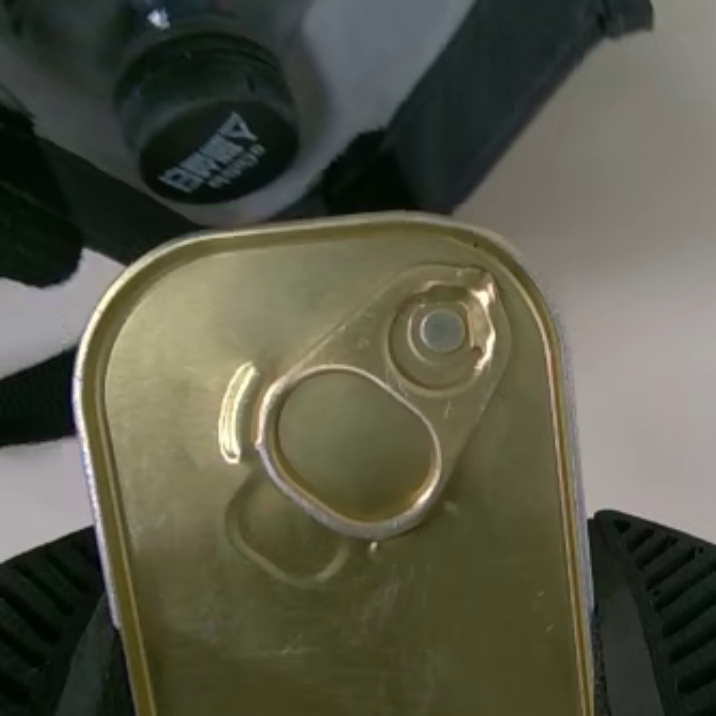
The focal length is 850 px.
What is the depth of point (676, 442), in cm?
26.0
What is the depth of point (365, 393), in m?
0.095
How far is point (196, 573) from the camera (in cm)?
9.4
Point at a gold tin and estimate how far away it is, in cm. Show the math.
Position in the image: (322, 408)
Edge pixels: (124, 639), (584, 588)
Size in pixels = sqrt((584 - 124)**2 + (639 - 588)**2) = 463 px
Real size ~ 5.2 cm
Distance = focal length * real size / size in pixels = 850 * 5.2 / 463 = 9.5 cm
